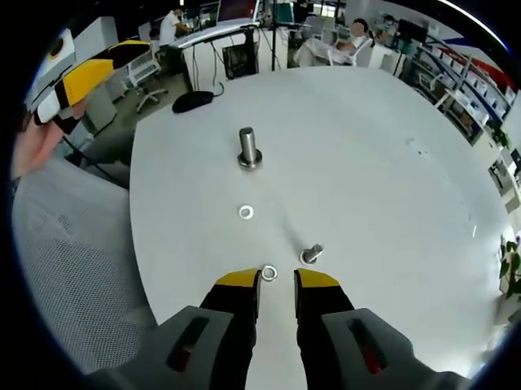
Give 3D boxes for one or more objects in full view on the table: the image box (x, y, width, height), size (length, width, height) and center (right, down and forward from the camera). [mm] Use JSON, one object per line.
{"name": "silver metal bolt", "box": [300, 244, 24, 22], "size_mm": [19, 13, 63], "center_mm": [53, 62, 164]}
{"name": "silver metal bolt", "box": [238, 127, 24, 43], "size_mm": [34, 25, 68], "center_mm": [-16, -59, 235]}

